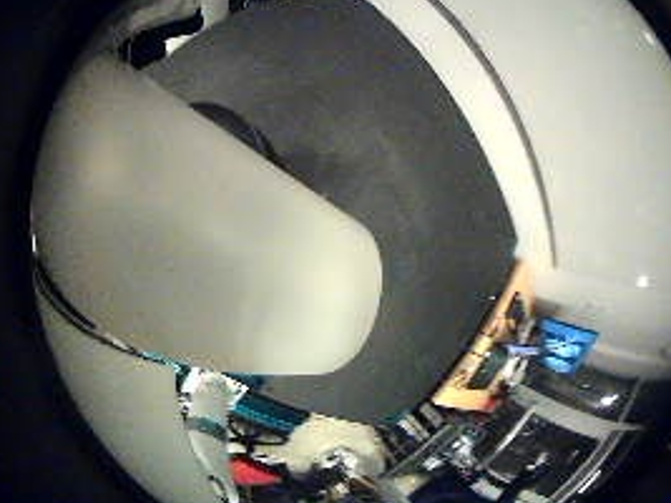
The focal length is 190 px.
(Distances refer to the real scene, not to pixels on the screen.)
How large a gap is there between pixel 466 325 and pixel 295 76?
0.787 metres

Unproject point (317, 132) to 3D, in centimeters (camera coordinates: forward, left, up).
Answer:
(31.8, 4.0, 22.0)

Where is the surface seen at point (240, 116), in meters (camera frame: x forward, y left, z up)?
(0.241, 0.158, 0.199)

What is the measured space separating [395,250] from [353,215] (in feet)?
0.396

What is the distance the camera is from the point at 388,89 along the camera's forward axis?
33.7cm

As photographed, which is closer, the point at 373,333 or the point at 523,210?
the point at 373,333

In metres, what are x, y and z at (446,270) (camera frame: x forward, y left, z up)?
(0.437, -0.279, -0.054)

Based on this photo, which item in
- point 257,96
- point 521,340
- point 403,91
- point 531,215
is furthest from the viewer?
point 521,340

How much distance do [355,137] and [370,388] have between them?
580 millimetres

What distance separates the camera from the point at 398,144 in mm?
363

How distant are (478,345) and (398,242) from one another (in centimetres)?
62.4

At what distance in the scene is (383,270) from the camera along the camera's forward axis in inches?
15.24

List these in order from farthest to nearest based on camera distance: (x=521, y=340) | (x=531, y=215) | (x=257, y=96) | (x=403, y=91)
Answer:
(x=521, y=340) > (x=531, y=215) > (x=403, y=91) > (x=257, y=96)

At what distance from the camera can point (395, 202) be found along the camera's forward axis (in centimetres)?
37.8

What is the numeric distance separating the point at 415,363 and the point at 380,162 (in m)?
0.515

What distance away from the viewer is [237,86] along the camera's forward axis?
0.858 ft

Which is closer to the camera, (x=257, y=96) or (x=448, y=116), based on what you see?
(x=257, y=96)

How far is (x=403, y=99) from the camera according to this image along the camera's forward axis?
0.350 meters

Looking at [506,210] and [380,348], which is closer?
[380,348]

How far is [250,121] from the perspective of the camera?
282 mm

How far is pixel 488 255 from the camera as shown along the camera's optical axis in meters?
0.485

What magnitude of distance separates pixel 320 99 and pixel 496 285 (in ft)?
2.489

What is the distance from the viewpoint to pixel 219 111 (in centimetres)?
23.8
